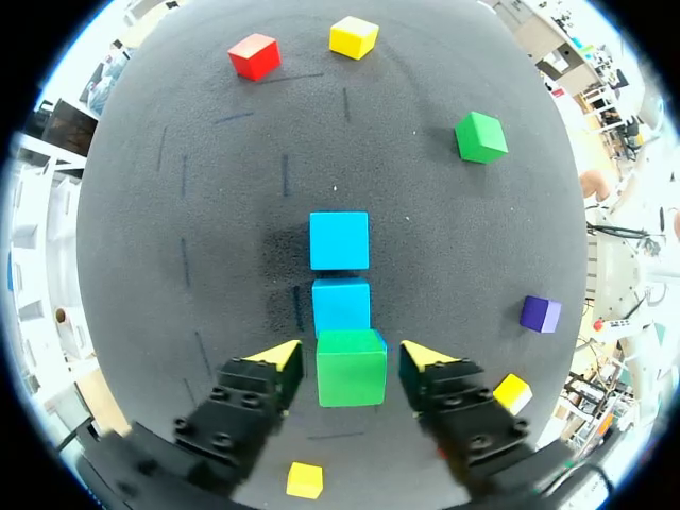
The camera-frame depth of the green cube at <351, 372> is 8.8 centimetres.
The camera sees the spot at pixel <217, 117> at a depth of 12.9 centimetres.
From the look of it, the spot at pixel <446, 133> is 14.9 centimetres from the camera.
